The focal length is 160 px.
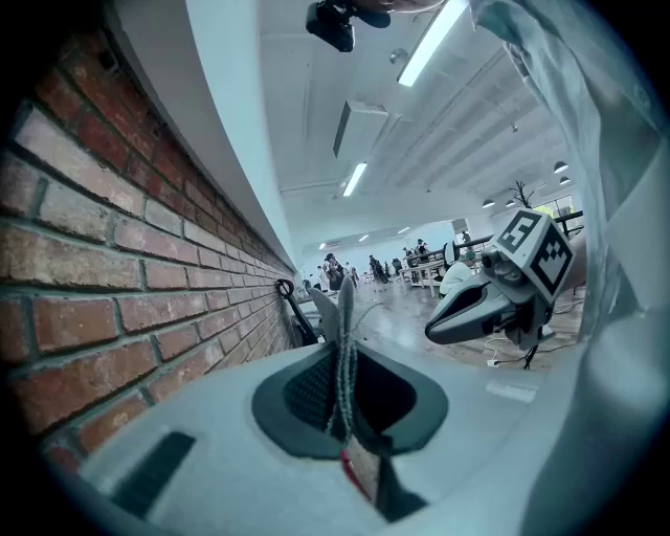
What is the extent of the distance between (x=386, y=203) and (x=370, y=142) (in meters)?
2.636

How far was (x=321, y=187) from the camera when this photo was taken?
323.8 cm

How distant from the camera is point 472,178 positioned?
13.202 ft

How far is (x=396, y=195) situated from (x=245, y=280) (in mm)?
5002

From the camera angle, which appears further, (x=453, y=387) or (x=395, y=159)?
(x=395, y=159)

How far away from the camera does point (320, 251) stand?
16.696ft

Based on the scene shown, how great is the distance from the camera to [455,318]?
0.155 metres

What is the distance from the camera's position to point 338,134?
196.7 centimetres

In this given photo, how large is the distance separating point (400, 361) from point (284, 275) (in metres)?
2.156

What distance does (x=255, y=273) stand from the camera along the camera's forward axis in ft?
2.742

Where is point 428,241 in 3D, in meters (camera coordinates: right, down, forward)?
(3.076, -0.760, 4.932)

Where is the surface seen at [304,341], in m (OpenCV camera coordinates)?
(-0.313, 0.717, 1.339)

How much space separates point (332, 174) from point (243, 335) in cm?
352.1

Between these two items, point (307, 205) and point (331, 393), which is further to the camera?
point (307, 205)

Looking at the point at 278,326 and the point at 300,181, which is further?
the point at 300,181

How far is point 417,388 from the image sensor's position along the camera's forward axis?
0.154 ft

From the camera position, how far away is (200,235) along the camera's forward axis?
1.162ft

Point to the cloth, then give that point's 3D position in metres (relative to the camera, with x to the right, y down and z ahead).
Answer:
(343, 366), at (0.003, 0.058, 0.079)
